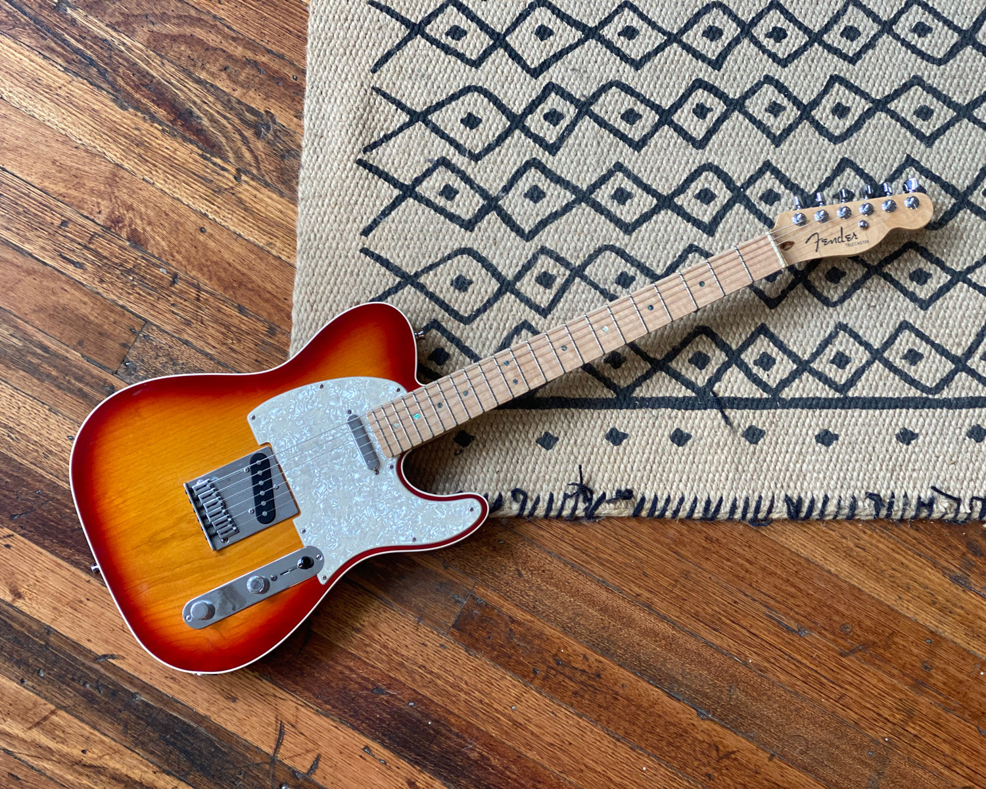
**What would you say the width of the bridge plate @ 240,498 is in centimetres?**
roughly 7.5cm

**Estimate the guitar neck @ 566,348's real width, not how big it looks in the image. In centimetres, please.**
Around 4.5cm, I'd say.

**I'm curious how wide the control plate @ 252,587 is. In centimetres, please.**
Something like 3.2cm.

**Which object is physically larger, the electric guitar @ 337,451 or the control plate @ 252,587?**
The electric guitar, at its longest.

